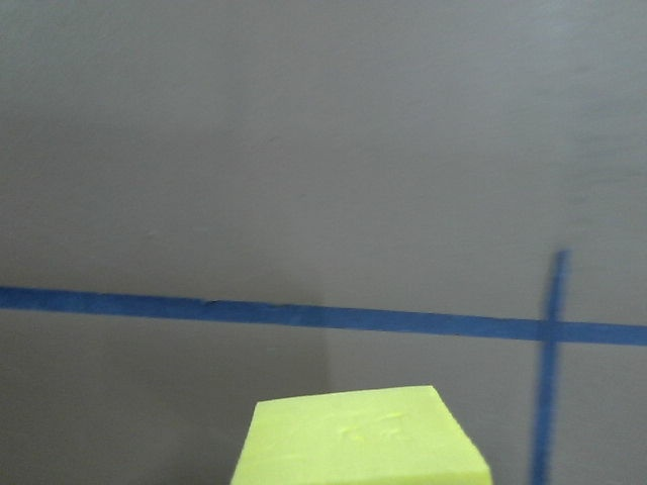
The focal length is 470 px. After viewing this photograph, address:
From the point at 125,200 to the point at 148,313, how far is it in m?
0.051

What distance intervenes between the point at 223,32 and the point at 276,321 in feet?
0.440

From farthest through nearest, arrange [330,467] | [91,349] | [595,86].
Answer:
[595,86] > [91,349] > [330,467]

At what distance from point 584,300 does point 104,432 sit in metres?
0.230

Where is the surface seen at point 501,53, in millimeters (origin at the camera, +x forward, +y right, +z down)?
(224, 85, -92)

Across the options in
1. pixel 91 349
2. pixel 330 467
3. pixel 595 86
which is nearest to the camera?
pixel 330 467

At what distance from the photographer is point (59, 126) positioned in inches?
8.20

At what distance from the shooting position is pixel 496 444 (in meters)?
0.221

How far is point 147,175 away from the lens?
211 mm

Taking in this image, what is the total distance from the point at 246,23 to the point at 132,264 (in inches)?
4.75

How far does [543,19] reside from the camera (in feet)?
0.742

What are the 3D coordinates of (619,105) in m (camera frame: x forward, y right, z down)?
(0.228, 0.144, -0.068)

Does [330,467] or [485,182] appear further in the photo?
[485,182]

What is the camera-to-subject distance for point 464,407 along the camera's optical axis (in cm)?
22.0

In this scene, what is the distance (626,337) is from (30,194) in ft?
0.933

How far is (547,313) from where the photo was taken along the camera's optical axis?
0.224 meters

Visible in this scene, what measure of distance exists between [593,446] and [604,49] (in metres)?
0.193

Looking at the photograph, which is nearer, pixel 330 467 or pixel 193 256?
pixel 330 467

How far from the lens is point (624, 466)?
0.741ft

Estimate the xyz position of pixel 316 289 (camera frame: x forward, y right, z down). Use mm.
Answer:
(215, -3, 20)

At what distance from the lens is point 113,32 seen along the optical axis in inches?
8.29

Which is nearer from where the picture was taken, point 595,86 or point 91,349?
point 91,349

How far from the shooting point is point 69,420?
0.674 feet
